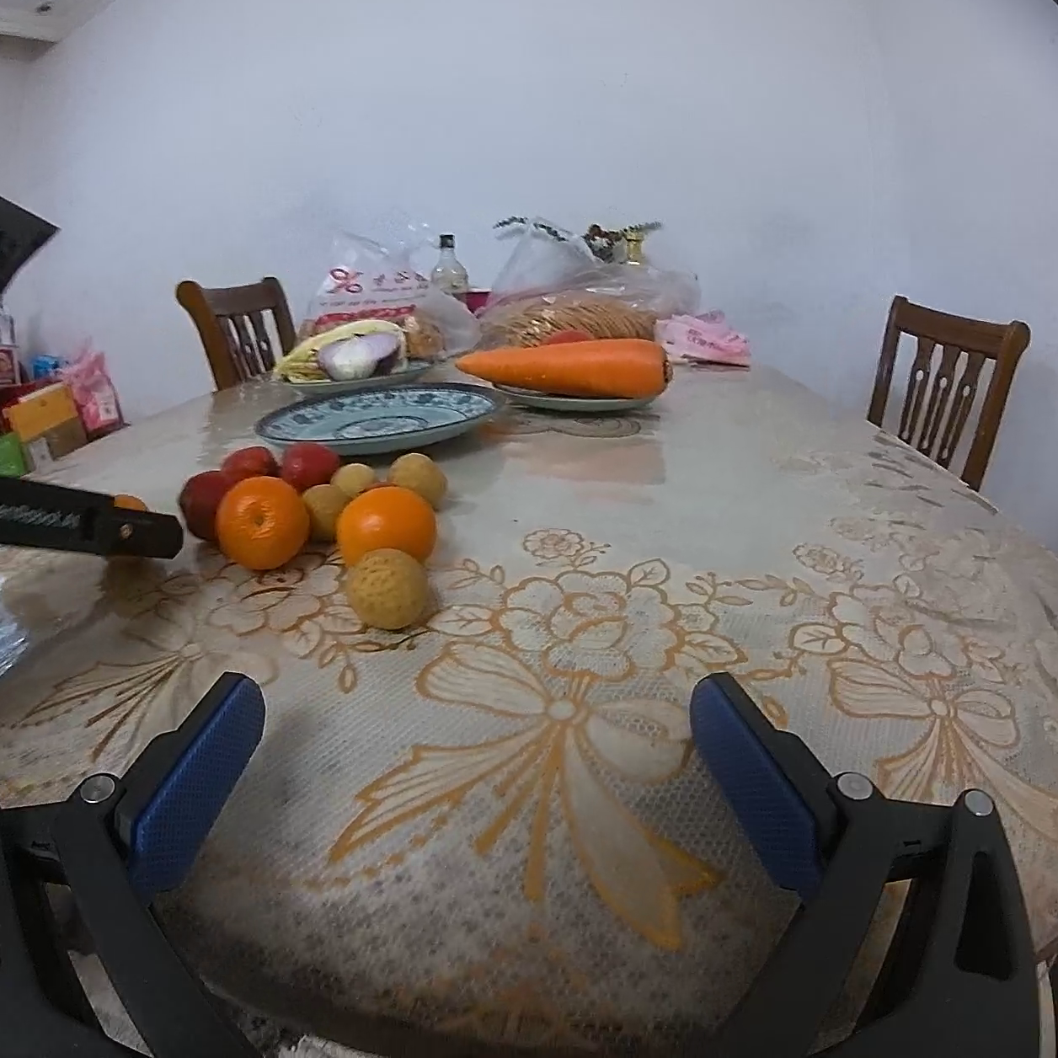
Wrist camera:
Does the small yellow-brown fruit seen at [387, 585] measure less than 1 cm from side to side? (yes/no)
No.
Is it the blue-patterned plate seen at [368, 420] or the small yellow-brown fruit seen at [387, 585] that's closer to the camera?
The small yellow-brown fruit.
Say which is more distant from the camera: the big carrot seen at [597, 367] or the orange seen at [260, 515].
The big carrot.
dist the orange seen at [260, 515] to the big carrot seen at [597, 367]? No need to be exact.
27 cm.
